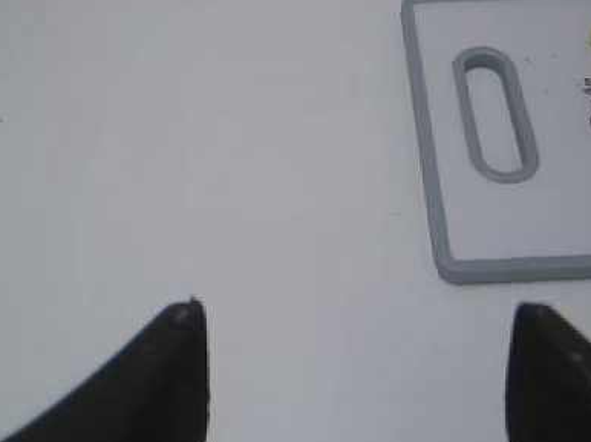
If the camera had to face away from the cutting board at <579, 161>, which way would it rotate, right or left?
left

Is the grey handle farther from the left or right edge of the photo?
left

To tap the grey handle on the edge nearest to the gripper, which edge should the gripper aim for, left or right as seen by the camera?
left

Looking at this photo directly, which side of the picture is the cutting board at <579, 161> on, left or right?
right

